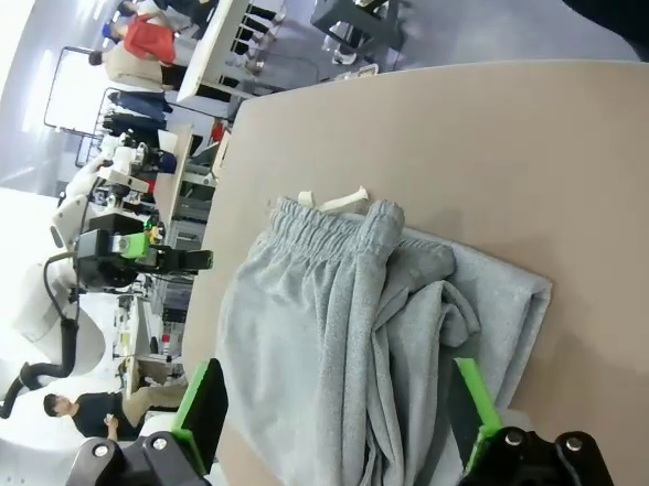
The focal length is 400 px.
[INFO] direct distance the surface at (220, 64)–the surface at (432, 338) (cm): 180.7
[INFO] the surface at (220, 64) rearward offset from the surface at (530, 201) (cm): 147.3
[INFO] nearer to lens (the surface at (520, 141) / the surface at (118, 190)): surface at (520, 141)
